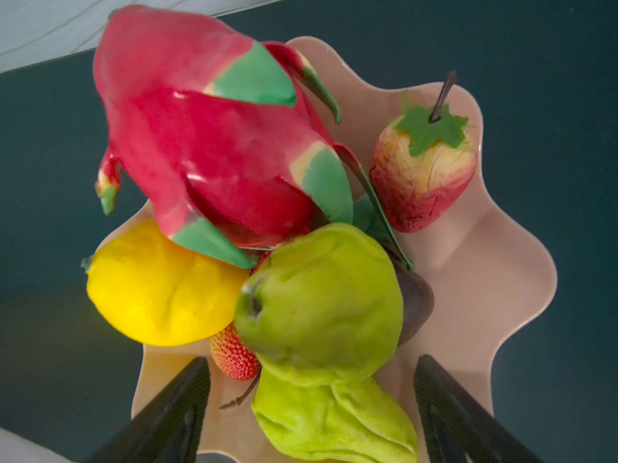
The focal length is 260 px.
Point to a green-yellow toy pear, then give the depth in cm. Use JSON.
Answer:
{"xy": [329, 421], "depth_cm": 13.1}

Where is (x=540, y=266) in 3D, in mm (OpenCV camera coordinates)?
(117, 16, 133)

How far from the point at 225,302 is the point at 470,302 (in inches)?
5.65

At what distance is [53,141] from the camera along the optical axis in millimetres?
250

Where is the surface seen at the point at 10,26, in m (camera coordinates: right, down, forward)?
(-0.272, -0.175, 0.230)

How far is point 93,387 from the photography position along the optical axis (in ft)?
0.75

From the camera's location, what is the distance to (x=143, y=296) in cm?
12.7

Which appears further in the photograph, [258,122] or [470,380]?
[470,380]

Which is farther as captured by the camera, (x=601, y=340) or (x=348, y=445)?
(x=601, y=340)

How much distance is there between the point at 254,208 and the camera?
0.11m

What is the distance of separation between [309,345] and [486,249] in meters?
0.12

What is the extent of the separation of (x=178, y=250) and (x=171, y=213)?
37mm

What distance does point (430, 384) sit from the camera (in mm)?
81

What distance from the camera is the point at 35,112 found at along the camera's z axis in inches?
10.01

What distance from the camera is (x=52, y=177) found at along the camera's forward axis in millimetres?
247

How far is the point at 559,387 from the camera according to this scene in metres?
0.19

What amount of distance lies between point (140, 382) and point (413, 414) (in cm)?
16.9

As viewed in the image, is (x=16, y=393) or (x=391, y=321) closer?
(x=391, y=321)
